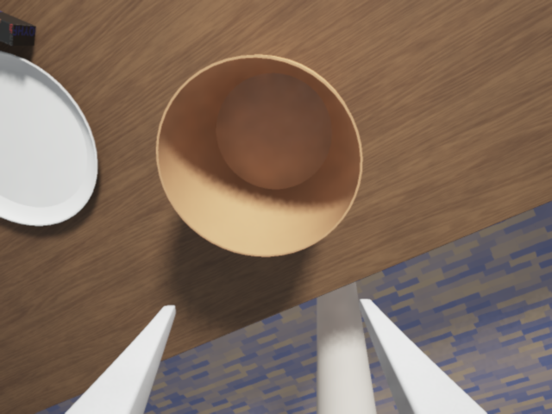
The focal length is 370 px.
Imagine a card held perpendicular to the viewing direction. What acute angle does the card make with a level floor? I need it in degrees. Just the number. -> 24
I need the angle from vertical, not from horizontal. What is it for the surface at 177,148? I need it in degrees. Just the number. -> 5
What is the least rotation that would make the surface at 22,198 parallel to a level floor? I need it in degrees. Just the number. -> 0
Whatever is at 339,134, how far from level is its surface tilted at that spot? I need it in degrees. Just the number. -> 75
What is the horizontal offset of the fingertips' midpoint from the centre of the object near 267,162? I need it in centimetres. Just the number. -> 4.2
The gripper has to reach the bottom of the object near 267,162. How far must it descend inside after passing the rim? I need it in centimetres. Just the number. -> 9.8
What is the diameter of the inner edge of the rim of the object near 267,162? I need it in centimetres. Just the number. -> 13.6
